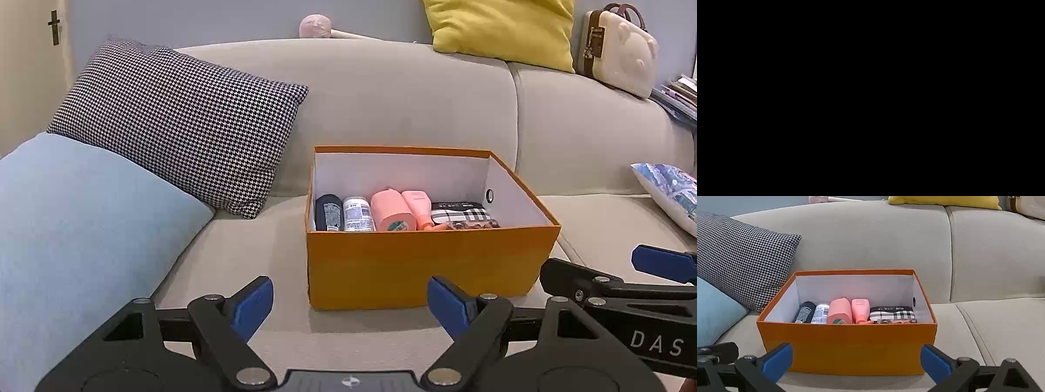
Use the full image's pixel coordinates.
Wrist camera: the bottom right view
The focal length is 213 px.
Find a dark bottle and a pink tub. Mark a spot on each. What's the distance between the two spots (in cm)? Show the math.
Dark bottle: at (805, 312), depth: about 49.9 cm
Pink tub: at (839, 315), depth: about 45.8 cm
Offset across the image: about 8.6 cm
Depth offset = 49.9 - 45.8 = 4.1 cm
Total distance = sqrt(offset across the image^2 + depth offset^2) = sqrt(8.6^2 + 4.1^2) = 9.5 cm
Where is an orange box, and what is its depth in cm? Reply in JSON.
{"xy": [844, 351], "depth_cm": 33.6}
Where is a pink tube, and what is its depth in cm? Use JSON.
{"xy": [860, 311], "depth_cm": 49.2}
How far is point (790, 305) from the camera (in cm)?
48.2
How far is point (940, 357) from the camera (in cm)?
9.9
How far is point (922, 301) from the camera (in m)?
0.40
